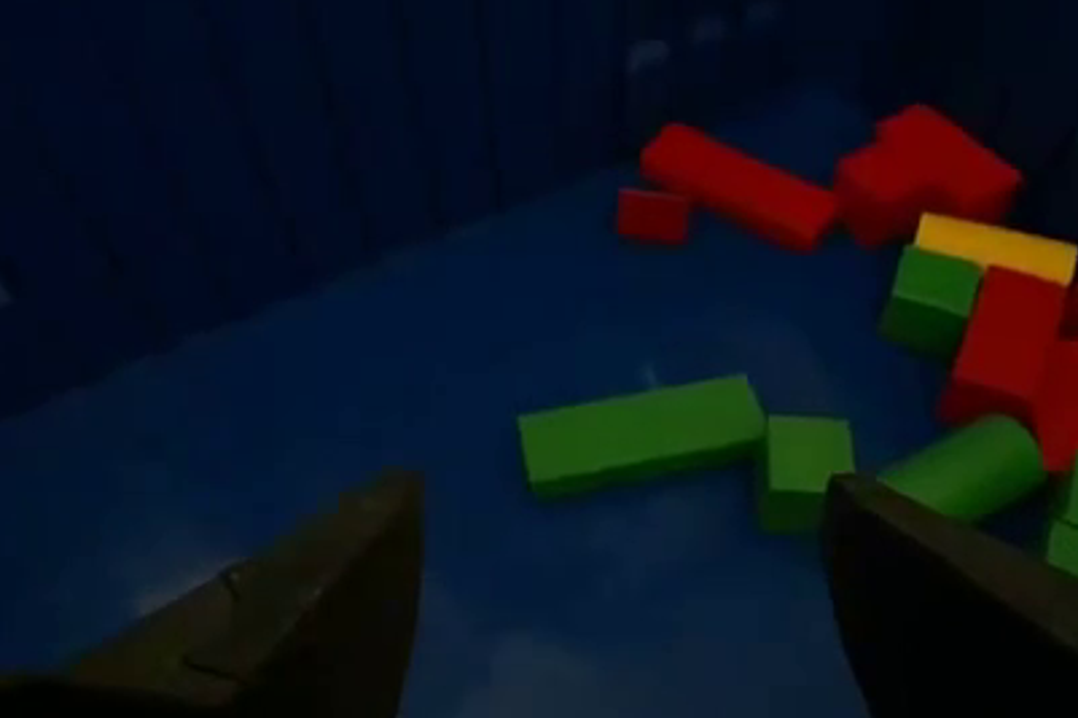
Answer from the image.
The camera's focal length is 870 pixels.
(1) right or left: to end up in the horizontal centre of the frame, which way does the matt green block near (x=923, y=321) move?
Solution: Left
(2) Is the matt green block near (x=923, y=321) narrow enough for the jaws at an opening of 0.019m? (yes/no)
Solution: No
